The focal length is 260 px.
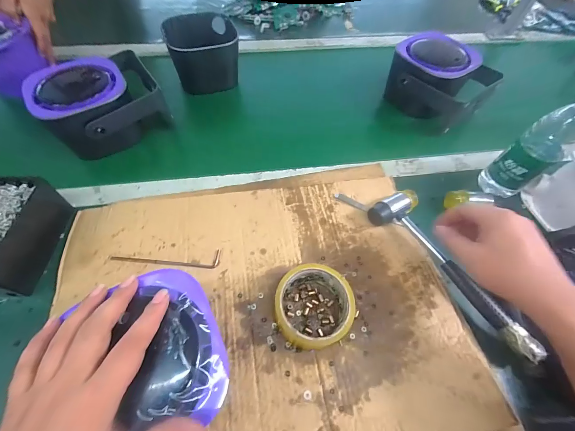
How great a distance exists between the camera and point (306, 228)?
0.40 metres

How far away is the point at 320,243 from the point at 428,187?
0.806ft

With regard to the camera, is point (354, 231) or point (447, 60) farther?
point (447, 60)

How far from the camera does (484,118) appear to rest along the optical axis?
2.958 ft

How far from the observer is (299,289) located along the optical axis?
1.144 ft

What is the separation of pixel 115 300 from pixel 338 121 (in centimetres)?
59.8

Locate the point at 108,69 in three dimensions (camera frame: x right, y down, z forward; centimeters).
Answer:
(-30.1, -24.6, 43.7)

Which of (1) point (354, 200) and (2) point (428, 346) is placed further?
(1) point (354, 200)

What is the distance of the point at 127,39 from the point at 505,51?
4.249 feet

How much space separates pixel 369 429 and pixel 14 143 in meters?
1.19

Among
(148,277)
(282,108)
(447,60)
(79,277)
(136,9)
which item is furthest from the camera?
(136,9)

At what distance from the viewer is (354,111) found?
649mm

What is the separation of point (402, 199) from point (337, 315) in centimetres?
19.3

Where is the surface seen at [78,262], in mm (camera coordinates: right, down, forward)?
(-274, 62, 340)

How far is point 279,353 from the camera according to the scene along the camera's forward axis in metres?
0.31

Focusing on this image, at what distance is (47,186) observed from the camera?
0.35m

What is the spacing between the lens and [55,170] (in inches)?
40.44

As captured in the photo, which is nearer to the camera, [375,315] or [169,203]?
[375,315]

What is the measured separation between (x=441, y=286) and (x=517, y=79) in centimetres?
85.0

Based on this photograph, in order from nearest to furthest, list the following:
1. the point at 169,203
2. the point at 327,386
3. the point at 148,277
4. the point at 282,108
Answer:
the point at 148,277
the point at 327,386
the point at 169,203
the point at 282,108

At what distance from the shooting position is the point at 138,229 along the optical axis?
377 millimetres

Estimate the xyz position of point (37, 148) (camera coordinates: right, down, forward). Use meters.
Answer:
(-0.885, -0.238, 0.913)

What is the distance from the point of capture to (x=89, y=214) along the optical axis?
38.2 centimetres
